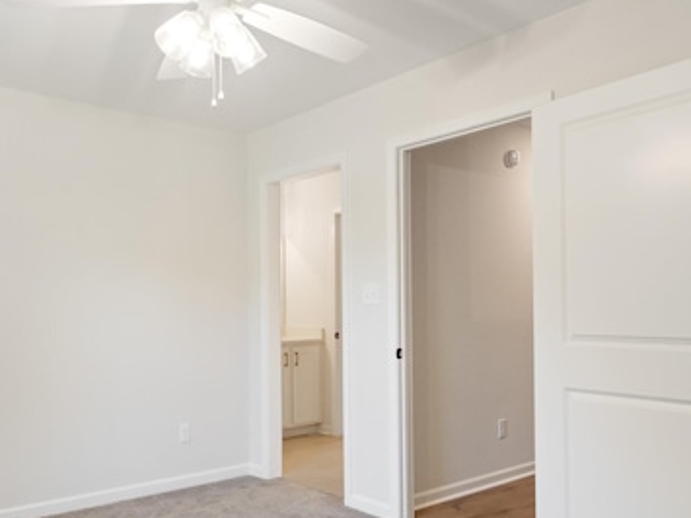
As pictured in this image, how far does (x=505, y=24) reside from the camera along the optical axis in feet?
9.46

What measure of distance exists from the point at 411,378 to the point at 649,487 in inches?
51.6

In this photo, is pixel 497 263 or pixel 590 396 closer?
pixel 590 396

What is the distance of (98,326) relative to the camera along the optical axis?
344 centimetres

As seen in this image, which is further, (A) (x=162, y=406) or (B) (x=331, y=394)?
(B) (x=331, y=394)

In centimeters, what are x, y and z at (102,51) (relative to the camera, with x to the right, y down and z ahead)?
(-116, -98, 278)

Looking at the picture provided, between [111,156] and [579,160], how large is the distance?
2576mm

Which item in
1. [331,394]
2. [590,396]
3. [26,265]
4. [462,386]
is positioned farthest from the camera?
[331,394]

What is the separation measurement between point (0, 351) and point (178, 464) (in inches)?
53.3

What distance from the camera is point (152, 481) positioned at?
3.59 metres

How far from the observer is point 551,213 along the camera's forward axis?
2.68 metres

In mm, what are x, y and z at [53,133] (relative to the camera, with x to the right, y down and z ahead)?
(-1706, -734, 3342)

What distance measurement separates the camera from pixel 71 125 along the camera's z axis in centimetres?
341

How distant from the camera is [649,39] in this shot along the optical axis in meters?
2.57

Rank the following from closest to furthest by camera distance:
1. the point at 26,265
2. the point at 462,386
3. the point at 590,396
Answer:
1. the point at 590,396
2. the point at 26,265
3. the point at 462,386

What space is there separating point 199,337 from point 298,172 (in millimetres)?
1283

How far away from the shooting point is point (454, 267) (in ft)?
12.8

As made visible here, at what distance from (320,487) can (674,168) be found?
2.69 m

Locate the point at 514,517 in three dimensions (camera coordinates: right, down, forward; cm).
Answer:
(93, 145, 342)

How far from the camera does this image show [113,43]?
2.71 meters

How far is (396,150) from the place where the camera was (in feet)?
11.1

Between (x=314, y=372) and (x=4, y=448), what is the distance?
120 inches

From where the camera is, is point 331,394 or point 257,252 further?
point 331,394
